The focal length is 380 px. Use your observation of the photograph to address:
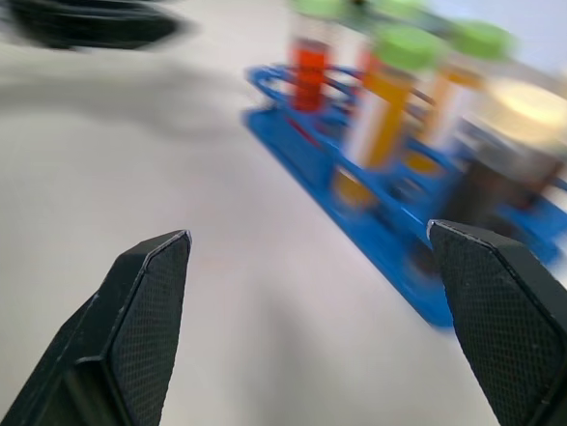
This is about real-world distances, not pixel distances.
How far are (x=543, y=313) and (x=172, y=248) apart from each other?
7.2cm

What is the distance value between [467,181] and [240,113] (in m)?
0.22

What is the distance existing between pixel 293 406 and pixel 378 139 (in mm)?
149

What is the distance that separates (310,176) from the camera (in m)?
0.27

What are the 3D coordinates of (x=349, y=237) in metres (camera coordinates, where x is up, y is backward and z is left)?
(-0.016, -0.253, -0.043)

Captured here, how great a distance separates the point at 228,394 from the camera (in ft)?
0.52

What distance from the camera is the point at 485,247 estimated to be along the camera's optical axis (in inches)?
2.99

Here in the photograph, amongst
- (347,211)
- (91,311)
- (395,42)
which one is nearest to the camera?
(91,311)

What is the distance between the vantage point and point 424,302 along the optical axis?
8.31 inches

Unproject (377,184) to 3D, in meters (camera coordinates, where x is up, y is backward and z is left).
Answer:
(0.017, -0.227, -0.055)

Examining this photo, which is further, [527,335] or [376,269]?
[376,269]

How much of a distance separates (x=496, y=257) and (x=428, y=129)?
0.663 ft

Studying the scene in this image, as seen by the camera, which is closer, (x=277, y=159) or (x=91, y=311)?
(x=91, y=311)

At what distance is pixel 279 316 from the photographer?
0.20 m

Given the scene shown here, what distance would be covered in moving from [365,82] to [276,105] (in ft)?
0.30

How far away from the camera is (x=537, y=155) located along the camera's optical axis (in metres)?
0.15

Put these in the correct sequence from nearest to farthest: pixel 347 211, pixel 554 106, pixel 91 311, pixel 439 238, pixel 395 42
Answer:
1. pixel 91 311
2. pixel 439 238
3. pixel 554 106
4. pixel 395 42
5. pixel 347 211

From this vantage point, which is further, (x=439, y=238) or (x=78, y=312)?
(x=439, y=238)

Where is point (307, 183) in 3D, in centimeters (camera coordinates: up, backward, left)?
(2.2, -27.7, -1.7)

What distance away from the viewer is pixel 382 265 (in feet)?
0.76

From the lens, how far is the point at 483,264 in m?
0.08

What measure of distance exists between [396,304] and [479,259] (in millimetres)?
147

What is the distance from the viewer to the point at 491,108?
15.9cm
